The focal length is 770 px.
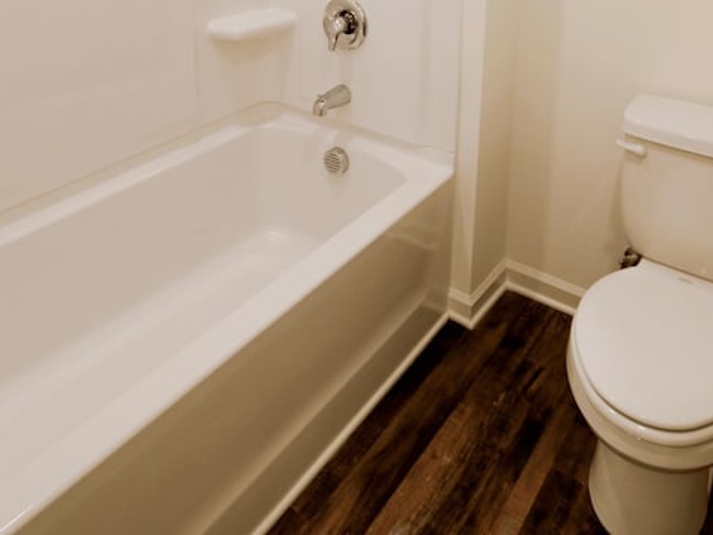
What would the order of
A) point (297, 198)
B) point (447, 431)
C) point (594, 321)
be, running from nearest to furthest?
point (594, 321) → point (447, 431) → point (297, 198)

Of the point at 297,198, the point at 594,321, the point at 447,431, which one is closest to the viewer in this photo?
the point at 594,321

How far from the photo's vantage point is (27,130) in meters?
1.74

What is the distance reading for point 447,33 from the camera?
74.7 inches

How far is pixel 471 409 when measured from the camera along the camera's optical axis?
200cm

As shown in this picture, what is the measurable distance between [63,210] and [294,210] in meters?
0.73

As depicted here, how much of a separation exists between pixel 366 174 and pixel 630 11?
2.59 feet

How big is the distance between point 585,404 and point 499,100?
902mm

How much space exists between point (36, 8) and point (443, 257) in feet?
3.95

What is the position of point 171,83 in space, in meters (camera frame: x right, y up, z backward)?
(-0.49, 0.48, -2.04)

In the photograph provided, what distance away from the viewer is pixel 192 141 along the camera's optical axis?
7.15 feet

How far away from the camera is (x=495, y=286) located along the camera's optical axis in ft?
7.78

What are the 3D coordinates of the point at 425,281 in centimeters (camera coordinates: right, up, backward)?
(19, -4, -214)

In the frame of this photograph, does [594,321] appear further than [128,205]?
No

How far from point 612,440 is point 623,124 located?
2.43 feet

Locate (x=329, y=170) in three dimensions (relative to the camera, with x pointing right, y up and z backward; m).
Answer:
(-0.08, 0.28, -2.26)

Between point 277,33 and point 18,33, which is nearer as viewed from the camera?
point 18,33

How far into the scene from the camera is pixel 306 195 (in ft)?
7.65

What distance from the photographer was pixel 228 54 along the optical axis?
2163 mm

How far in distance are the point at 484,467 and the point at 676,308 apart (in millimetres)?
575

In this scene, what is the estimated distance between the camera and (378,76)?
2.08m

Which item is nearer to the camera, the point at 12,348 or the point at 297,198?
the point at 12,348

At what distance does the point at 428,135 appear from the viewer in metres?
2.07
